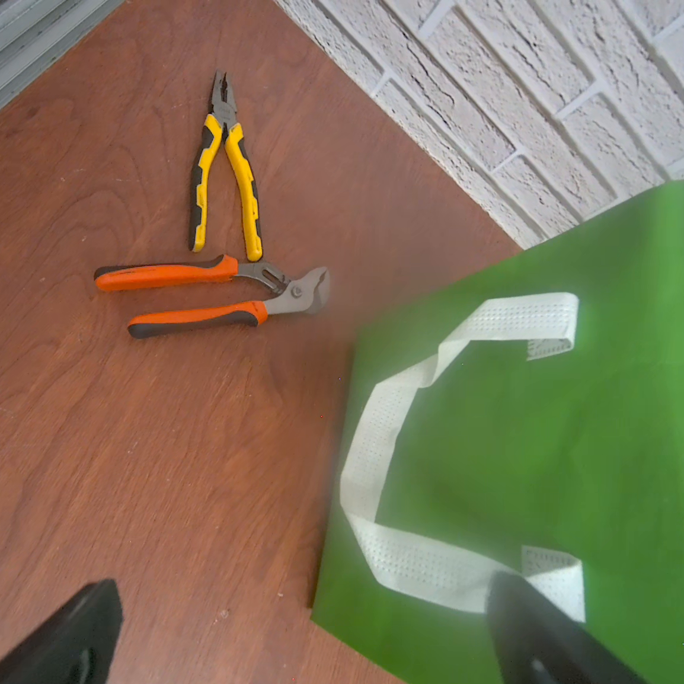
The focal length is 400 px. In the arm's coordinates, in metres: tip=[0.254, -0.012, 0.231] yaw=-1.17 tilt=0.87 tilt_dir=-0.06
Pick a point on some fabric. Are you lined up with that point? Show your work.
Fabric: at (642, 453)
Going straight down, the gripper lands at: (161, 527)
Error right in the picture ~ 0.146 m
Error up in the picture ~ 0.035 m
Picture right, in the arm's axes = (cos(yaw), sin(yaw)) = (cos(-1.17), sin(-1.17)) = (0.390, -0.921)
Picture up, in the arm's axes = (-sin(yaw), cos(yaw)) = (0.921, 0.390)
Move = error right * picture right + error up * picture up = 0.146 * (0.390, -0.921) + 0.035 * (0.921, 0.390) = (0.089, -0.121) m
New position = tip + move = (0.254, -0.012) + (0.089, -0.121) = (0.343, -0.133) m
Distance to move = sqrt(0.089**2 + (-0.121)**2) = 0.150 m
Lined up (within 0.02 m)? 0.150 >= 0.02, so no
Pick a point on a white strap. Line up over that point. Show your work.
White strap: at (420, 566)
Going straight down, the gripper lands at: (161, 527)
Error right in the picture ~ 0.084 m
Error up in the picture ~ -0.009 m
Picture right, in the arm's axes = (cos(yaw), sin(yaw)) = (cos(-1.17), sin(-1.17)) = (0.390, -0.921)
Picture up, in the arm's axes = (-sin(yaw), cos(yaw)) = (0.921, 0.390)
Move = error right * picture right + error up * picture up = 0.084 * (0.390, -0.921) + (-0.009) * (0.921, 0.390) = (0.024, -0.081) m
New position = tip + move = (0.254, -0.012) + (0.024, -0.081) = (0.278, -0.093) m
Distance to move = sqrt(0.024**2 + (-0.081)**2) = 0.084 m
Lined up before moving (within 0.02 m)? 0.084 >= 0.02, so no
